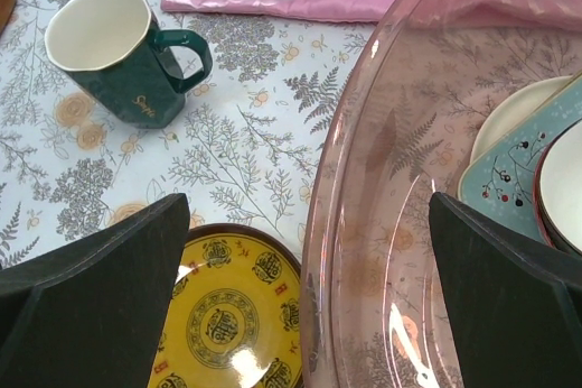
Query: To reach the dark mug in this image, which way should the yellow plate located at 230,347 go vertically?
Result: up
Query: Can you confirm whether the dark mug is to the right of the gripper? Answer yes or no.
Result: No.
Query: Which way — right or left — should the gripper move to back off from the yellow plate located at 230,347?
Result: right
